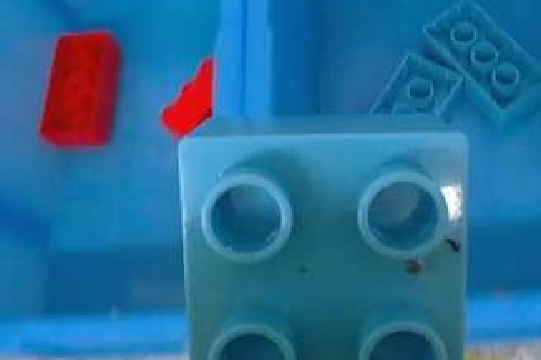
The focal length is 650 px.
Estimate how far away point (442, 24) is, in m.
0.341
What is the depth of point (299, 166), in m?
0.070
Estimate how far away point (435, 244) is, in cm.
6.9
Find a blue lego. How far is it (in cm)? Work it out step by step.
Pixel: (326, 249)
Edge pixels: (190, 330), (462, 330)
Apparent size = 462 - 190 = 272 px
Physical size ~ 3.0 cm
Depth = focal length * physical size / apparent size = 650 * 3.0 / 272 = 7.2 cm
